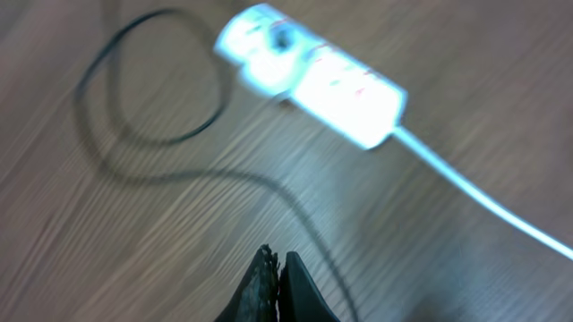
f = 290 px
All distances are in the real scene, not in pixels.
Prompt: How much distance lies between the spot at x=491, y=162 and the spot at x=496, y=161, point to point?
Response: about 0.4 centimeters

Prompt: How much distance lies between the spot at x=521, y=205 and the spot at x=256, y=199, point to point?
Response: about 26.2 centimeters

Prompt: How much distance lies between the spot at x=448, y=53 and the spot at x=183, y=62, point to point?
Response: about 30.2 centimeters

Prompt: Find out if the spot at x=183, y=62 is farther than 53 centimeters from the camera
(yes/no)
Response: no

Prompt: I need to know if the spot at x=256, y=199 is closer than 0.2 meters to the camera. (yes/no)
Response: no

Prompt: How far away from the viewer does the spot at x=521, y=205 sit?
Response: about 27.4 centimeters

